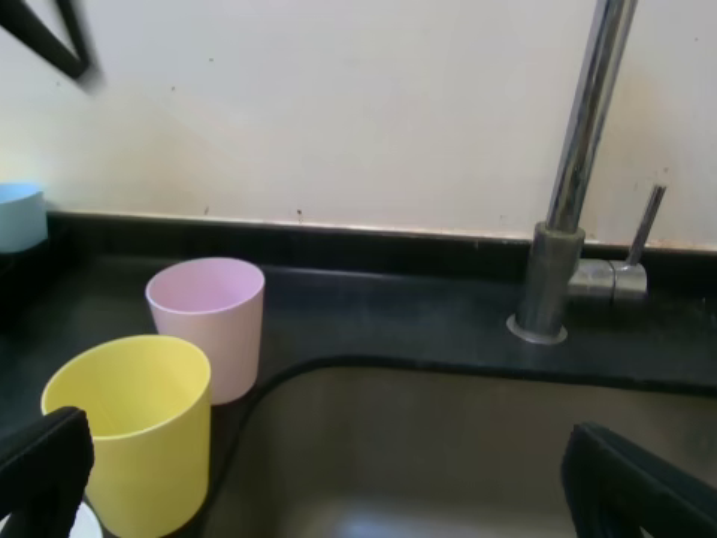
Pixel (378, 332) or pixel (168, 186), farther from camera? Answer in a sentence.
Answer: It would be pixel (168, 186).
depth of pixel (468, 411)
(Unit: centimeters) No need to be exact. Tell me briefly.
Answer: 34 cm from the camera.
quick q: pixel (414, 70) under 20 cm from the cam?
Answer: No
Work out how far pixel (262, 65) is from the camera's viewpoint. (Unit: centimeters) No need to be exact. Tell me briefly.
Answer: Approximately 46 cm.
